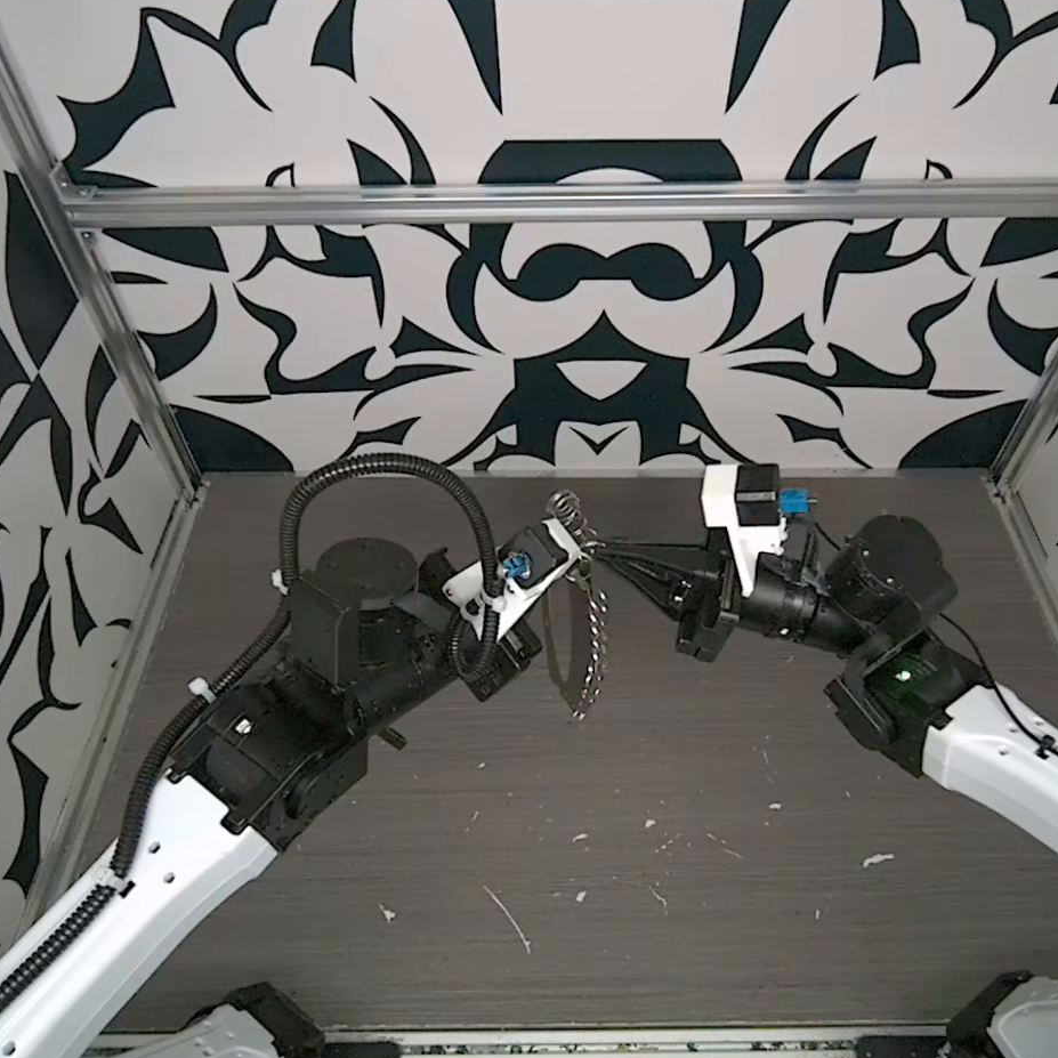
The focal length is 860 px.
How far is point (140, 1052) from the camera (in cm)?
55.4
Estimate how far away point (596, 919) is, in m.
0.858
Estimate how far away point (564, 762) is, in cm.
95.9
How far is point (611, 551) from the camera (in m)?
0.611
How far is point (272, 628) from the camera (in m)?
0.502
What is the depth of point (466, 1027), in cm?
79.0
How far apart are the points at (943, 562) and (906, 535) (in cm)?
2.7
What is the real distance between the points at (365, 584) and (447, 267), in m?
0.664
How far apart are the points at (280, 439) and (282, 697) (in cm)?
78.8
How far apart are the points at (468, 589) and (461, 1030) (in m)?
0.460
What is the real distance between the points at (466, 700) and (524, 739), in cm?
37.1
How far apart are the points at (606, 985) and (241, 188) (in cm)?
91.2
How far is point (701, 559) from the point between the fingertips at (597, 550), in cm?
7.7
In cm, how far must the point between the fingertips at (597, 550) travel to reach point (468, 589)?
10.1
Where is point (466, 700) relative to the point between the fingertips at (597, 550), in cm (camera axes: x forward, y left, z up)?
-0.3, 9.4, -10.7
